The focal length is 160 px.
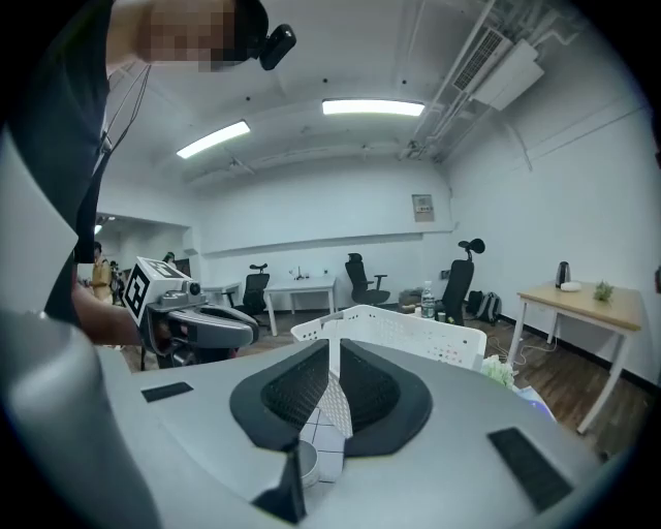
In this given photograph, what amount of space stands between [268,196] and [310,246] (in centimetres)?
134.9

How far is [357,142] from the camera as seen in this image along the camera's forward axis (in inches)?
91.10

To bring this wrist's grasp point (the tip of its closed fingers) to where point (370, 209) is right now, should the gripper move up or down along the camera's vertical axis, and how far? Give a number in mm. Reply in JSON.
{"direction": "up", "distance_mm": 1102}

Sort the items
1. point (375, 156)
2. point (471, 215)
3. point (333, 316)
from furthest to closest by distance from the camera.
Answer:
1. point (375, 156)
2. point (471, 215)
3. point (333, 316)

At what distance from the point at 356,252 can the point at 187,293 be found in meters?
2.88

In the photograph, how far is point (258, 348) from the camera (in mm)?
1923

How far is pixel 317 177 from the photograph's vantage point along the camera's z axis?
9.198 ft

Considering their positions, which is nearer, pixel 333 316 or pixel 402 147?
pixel 333 316

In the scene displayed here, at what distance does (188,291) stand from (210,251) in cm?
395.1

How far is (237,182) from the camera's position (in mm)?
2900

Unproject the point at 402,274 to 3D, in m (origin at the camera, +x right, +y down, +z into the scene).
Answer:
(1.373, 0.183, 2.903)

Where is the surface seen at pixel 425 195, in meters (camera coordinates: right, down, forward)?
(1.855, -1.382, 2.708)

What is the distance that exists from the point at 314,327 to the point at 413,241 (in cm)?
300.6

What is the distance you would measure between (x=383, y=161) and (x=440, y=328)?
3.35m

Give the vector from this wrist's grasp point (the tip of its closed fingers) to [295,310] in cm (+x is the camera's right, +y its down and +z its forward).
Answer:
(-74.8, 90.0, 305.3)

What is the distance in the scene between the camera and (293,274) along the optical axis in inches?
115.81

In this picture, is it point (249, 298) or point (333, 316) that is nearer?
point (333, 316)

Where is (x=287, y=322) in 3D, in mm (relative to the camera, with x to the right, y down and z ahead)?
(-815, 1065, 2723)

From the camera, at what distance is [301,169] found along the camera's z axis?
9.209 ft

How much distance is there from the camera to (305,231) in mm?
2923

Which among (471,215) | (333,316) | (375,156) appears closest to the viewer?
(333,316)

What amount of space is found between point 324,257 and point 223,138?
251.5 centimetres

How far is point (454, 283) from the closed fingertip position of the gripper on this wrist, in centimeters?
166.2

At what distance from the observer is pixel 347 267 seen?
2.60 m

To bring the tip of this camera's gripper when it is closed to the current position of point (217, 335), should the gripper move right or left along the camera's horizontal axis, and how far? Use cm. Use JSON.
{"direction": "left", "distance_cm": 11.4}

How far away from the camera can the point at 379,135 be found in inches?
89.67

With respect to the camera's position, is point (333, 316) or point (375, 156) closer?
point (333, 316)
